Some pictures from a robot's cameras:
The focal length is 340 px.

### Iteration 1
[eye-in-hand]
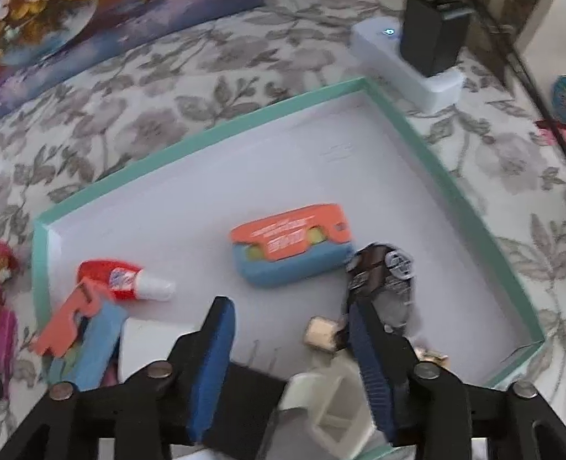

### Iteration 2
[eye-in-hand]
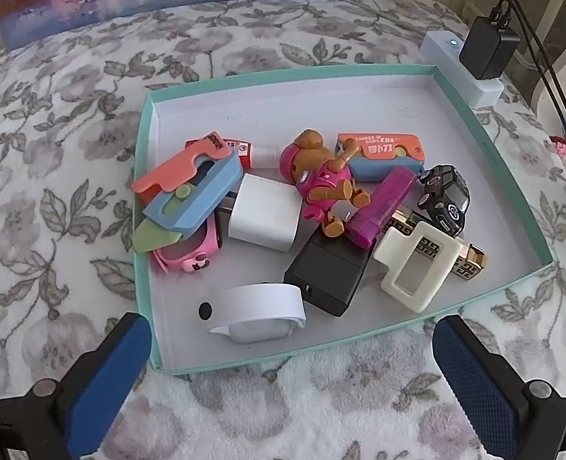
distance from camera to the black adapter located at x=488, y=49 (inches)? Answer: It's roughly 10 inches from the lens.
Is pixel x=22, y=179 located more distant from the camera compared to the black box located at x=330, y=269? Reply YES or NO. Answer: YES
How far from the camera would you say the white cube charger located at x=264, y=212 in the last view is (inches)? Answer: 8 inches from the camera.
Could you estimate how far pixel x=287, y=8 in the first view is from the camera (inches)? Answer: 14 inches, roughly.
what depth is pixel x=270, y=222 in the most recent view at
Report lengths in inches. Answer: 8 inches, roughly.
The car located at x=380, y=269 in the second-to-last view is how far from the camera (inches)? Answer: The depth is 7 inches.
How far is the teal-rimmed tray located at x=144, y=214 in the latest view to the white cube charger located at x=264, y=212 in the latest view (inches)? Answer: They're about 3 inches apart.
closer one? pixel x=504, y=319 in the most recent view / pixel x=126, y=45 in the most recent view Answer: Pixel x=504, y=319 in the most recent view.
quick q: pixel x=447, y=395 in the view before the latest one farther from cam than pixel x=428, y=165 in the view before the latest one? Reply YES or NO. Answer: NO
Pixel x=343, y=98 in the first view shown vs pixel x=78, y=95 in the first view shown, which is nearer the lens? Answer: Pixel x=343, y=98 in the first view shown, I think.
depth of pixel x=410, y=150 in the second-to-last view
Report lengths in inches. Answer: The camera is 9 inches from pixel x=410, y=150 in the second-to-last view.
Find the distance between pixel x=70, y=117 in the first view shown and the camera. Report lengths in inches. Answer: Approximately 12 inches.
